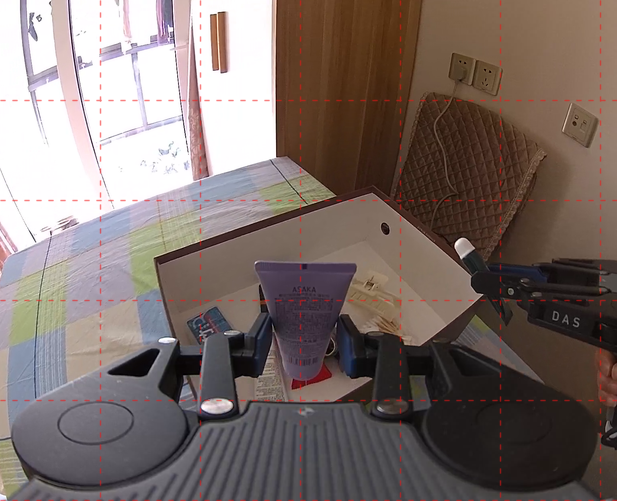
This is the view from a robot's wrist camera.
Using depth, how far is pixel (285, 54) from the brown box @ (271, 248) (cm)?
about 48.4 centimetres
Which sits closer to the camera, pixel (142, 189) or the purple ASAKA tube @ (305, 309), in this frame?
the purple ASAKA tube @ (305, 309)
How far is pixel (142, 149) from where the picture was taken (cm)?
about 241.4 centimetres
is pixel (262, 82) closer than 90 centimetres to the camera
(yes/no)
yes
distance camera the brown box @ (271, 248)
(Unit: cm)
about 42.7 centimetres
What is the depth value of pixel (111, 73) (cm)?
about 200.6 centimetres
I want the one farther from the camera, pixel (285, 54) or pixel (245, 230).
pixel (285, 54)
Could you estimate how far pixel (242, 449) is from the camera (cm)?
about 4.7 centimetres
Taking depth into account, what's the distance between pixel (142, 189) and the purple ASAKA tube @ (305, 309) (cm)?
about 232.6 centimetres
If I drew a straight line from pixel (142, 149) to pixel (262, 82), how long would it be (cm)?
about 232.3 centimetres
